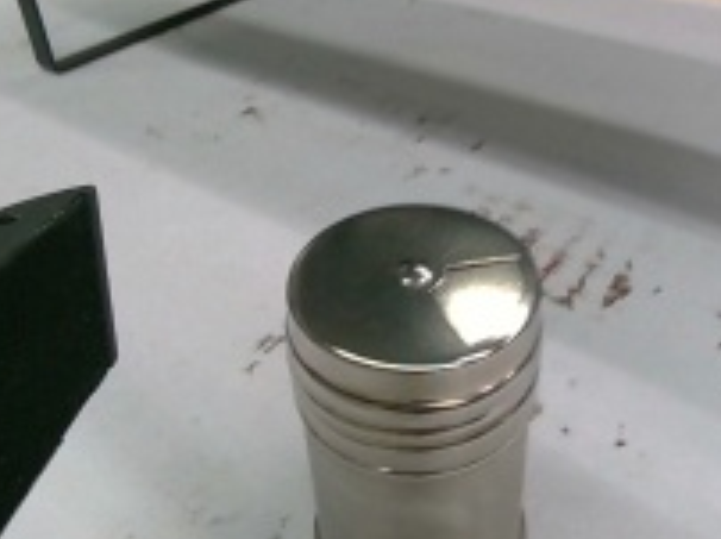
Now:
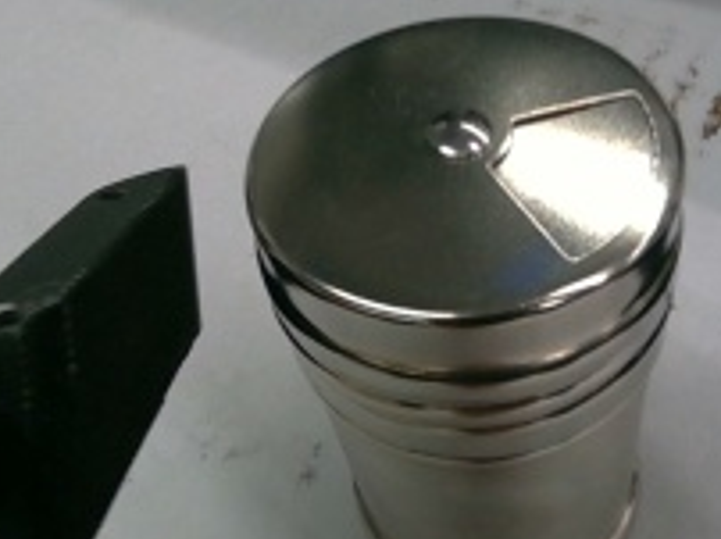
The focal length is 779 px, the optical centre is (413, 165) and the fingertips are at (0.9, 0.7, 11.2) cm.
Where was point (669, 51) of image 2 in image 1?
[583, 238]
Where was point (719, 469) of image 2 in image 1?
out of view
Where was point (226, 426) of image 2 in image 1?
[212, 500]
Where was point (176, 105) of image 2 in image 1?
[186, 246]
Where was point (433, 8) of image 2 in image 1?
[403, 188]
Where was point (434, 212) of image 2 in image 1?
[395, 312]
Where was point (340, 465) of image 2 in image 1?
[305, 530]
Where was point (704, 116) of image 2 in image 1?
[605, 290]
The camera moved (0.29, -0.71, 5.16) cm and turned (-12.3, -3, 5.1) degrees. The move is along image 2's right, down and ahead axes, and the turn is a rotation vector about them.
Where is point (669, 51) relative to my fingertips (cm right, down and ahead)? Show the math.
Match in image 1: (583, 238)
Lens distortion: small
With the camera's turn undone = (583, 238) rotated by (12.3, 3, -5.1) degrees = (626, 53)
Parallax in x = 626 − 669 = -43 px
Pixels from centre = 626 − 413 = 213 px
Depth = (focal length × move right − pixels from centre × move ahead) ÷ parallax = (779 × 0.29 − 213 × 5.16) ÷ (-43) = (225.91 − 1099.08) ÷ (-43) = -873.17 ÷ (-43) = 20.3 cm
Right of the camera = (x − centre x) × depth ÷ focal length = (669 − 413) × 20.3 ÷ 779 = 6.7 cm
Down from the camera = (y − centre y) × depth ÷ focal length = (51 − 165) × 20.3 ÷ 779 = -3.0 cm
From the fingertips = (right, down, depth) − fingertips = (6.7, -3.0, 20.3) − (0.9, 0.7, 11.2) = (5.8, -3.7, 9.1) cm
Between the fingers? no
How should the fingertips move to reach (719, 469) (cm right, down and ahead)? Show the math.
Match in image 1: out of view, so can't triangulate
Estimated depth ≈ 12.6 cm
Right of the camera = (x − centre x) × depth ÷ focal length = (719 − 413) × 12.6 ÷ 779 = 4.9 cm
Down from the camera = (y − centre y) × depth ÷ focal length = (469 − 165) × 12.6 ÷ 779 = 4.9 cm
From the fingertips = (right, down, depth) − fingertips = (4.9, 4.9, 12.6) − (0.9, 0.7, 11.2) = (4.0, 4.2, 1.4) cm
Between the fingers? no
